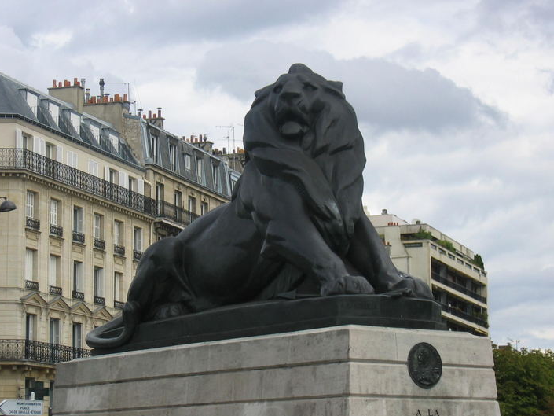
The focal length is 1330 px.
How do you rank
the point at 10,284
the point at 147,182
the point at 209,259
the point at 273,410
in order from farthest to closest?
the point at 147,182
the point at 10,284
the point at 209,259
the point at 273,410

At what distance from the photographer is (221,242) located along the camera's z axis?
462 inches

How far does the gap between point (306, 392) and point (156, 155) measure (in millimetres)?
67950

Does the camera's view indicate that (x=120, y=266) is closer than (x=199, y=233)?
No

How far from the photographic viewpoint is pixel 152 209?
74.8 m

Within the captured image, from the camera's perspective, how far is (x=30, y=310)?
62.2 m

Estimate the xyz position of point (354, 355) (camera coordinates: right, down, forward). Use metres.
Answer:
(0.55, 1.04, 9.44)

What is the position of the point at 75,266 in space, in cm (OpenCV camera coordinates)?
(-1014, 293, 6704)

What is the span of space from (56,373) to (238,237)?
2.65 metres

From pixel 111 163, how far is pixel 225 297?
2373 inches

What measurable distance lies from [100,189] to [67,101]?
6.29m

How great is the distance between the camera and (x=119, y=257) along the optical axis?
70.7 meters

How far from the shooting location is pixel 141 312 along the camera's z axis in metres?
12.4

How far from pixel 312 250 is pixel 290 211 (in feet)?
1.28

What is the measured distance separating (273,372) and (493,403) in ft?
5.68

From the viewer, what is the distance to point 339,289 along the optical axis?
1011cm

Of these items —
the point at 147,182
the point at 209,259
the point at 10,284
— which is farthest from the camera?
the point at 147,182

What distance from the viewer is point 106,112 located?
249 feet

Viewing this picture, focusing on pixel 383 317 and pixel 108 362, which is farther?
pixel 108 362

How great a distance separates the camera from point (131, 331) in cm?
1232

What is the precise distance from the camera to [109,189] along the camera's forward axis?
7032 centimetres

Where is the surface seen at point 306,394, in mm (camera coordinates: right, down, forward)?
(217, 1355, 9682)

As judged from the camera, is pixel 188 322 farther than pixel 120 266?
No
